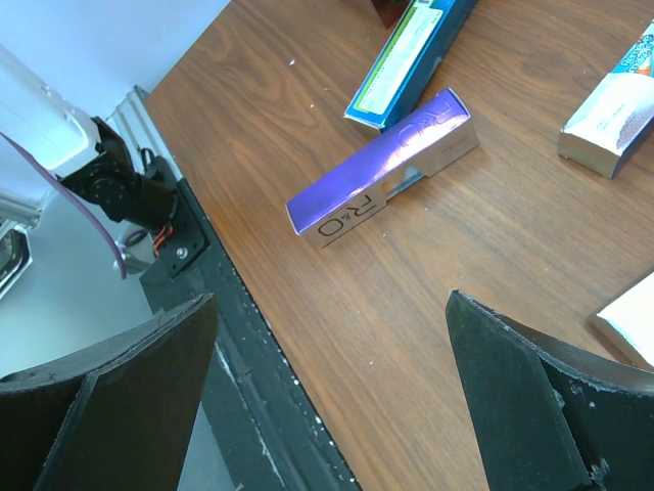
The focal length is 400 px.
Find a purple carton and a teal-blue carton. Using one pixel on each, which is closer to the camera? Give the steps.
Purple carton: at (436, 133), depth ≈ 34.5 cm
Teal-blue carton: at (419, 43), depth ≈ 39.1 cm
Depths: 34.5 < 39.1
Closer to the camera: purple carton
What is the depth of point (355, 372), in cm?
36.9
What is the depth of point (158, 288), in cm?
51.7
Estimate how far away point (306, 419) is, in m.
0.375
